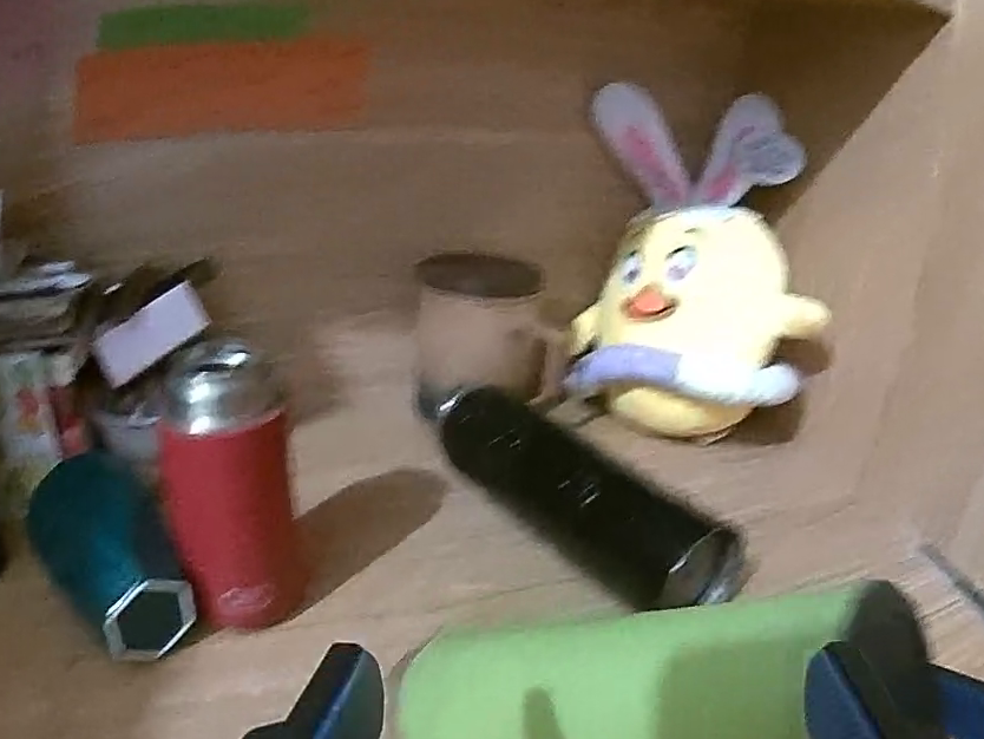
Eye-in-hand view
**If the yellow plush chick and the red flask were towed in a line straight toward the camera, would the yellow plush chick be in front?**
no

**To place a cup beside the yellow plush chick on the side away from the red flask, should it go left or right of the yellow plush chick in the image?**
right

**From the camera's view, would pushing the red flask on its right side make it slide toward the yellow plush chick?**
no

